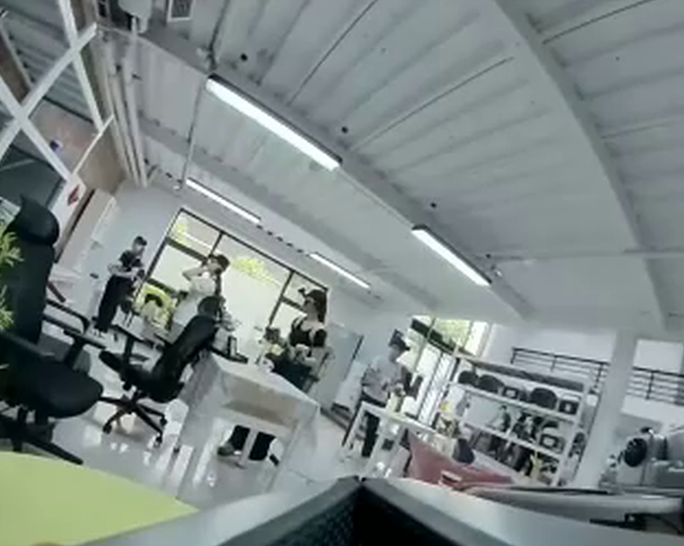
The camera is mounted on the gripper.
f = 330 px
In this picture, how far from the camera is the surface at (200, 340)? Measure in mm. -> The surface at (200, 340) sits about 2287 mm away.
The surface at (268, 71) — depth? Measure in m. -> It's about 2.71 m away.
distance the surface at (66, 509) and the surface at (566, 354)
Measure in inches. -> Looks like 205 in.
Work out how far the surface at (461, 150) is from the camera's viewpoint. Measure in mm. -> I'd estimate 2678 mm.
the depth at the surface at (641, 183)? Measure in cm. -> Close to 197 cm.
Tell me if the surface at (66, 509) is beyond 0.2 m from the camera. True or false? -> true
